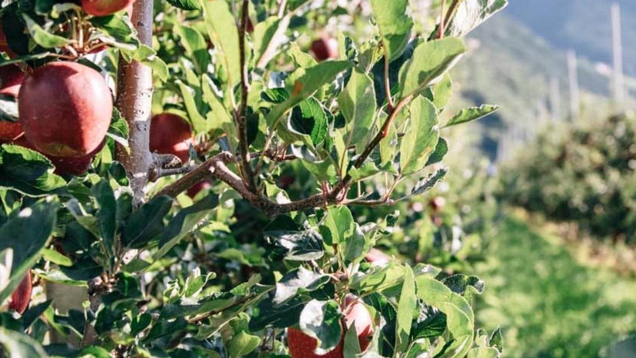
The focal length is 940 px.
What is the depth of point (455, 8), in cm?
75.6
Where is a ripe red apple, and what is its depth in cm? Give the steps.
Pixel: (65, 109)
Endpoints: (45, 64), (85, 155)
Apparent size = sqrt((85 - 45)^2 + (155 - 64)^2) = 99 px
Physical size ≈ 7.4 cm
Distance = focal length * physical size / apparent size = 940 * 7.4 / 99 = 70.3 cm
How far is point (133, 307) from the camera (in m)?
0.751
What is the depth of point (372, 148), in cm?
76.8
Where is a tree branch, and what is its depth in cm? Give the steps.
Pixel: (240, 185)
Endpoints: (167, 185), (336, 202)
Apparent size = sqrt((336 - 167)^2 + (202 - 185)^2) = 170 px
Physical size ≈ 14.4 cm
Distance = focal length * physical size / apparent size = 940 * 14.4 / 170 = 79.6 cm
